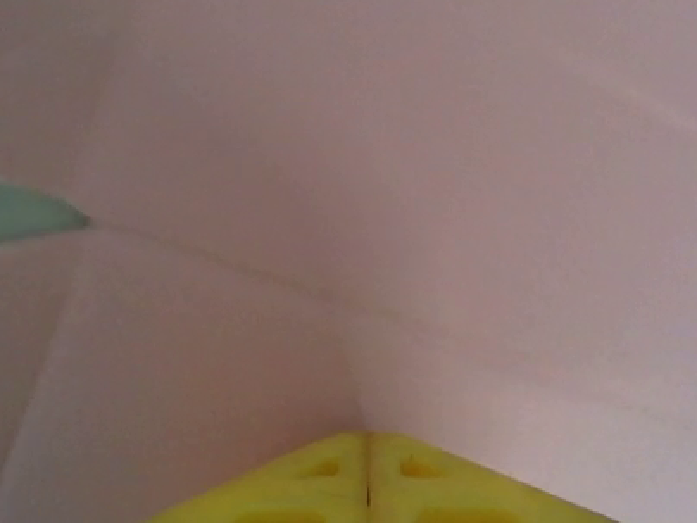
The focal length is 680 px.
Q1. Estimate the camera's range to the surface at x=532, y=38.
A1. 8.7 cm

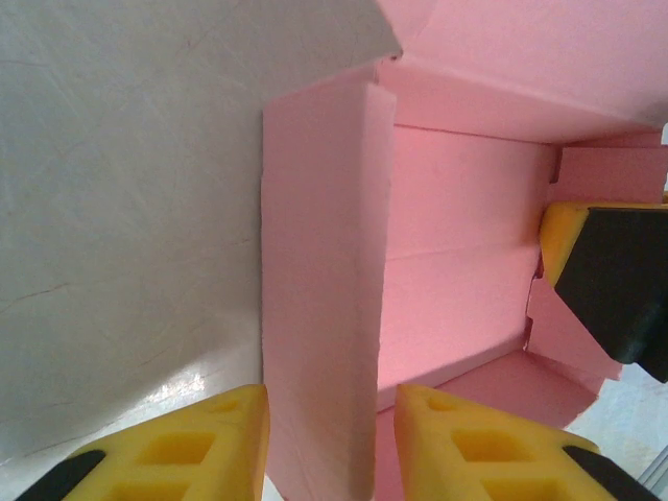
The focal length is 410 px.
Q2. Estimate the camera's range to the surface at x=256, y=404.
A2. 8.0 cm

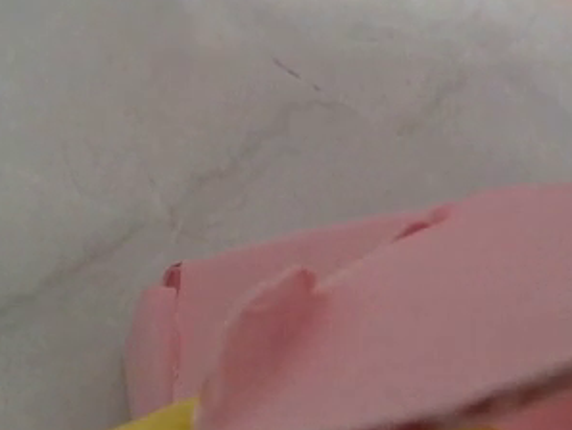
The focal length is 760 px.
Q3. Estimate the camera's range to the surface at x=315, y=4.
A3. 25.7 cm

